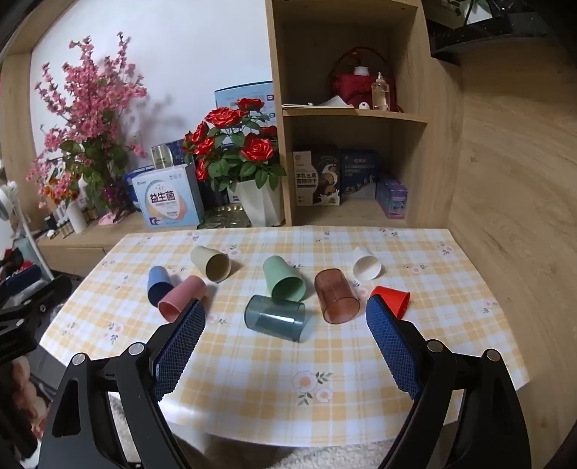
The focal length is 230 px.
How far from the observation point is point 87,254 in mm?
847

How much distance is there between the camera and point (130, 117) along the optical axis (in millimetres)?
879

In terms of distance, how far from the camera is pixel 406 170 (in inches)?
28.00

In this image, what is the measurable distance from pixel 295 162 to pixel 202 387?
0.743m

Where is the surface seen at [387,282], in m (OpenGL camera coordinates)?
(0.225, -0.107, -0.478)

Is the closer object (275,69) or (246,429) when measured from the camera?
(246,429)

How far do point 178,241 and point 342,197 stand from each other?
2.161 feet

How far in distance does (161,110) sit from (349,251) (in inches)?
41.18

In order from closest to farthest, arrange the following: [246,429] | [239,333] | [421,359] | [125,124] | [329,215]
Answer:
1. [421,359]
2. [246,429]
3. [239,333]
4. [329,215]
5. [125,124]

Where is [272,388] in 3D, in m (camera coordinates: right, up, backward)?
(-0.023, -0.237, -0.295)

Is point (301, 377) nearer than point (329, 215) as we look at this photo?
Yes

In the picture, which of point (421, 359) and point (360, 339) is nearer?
point (421, 359)

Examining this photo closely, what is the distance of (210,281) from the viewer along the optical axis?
1.708ft

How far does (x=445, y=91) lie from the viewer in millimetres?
435

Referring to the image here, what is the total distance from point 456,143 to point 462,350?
56.0 centimetres

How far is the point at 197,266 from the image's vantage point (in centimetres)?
52.2

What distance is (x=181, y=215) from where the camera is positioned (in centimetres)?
82.5

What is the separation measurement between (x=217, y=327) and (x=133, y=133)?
3.682 ft

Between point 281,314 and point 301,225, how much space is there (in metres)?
0.453

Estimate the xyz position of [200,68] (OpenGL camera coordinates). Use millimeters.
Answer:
(-383, 737, -761)

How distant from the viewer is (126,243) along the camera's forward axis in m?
0.713

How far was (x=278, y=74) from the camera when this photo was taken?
0.478 meters

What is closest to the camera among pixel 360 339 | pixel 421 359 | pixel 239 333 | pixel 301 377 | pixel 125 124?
pixel 421 359
